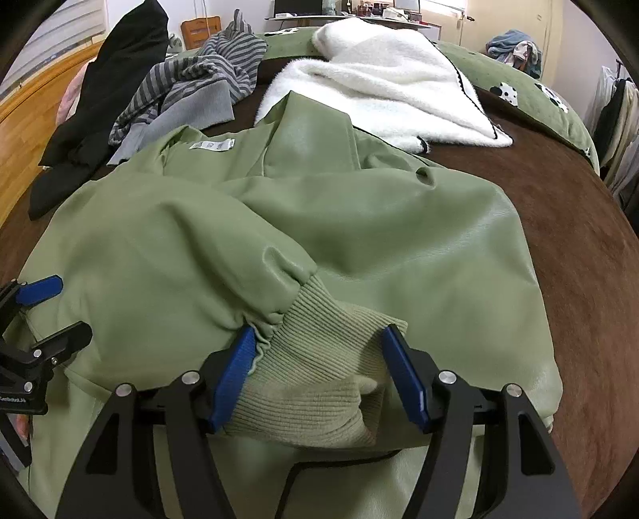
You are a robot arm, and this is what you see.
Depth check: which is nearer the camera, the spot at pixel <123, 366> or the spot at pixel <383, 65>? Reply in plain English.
The closer one is the spot at pixel <123, 366>.

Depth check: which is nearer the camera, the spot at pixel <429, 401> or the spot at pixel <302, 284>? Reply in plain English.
The closer one is the spot at pixel <429, 401>.

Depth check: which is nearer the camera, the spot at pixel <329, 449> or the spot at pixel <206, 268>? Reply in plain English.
The closer one is the spot at pixel <329, 449>.

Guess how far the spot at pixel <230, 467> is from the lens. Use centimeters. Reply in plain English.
8.7 centimetres.

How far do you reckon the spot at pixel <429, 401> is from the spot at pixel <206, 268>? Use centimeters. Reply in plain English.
They're about 11.2 centimetres apart.

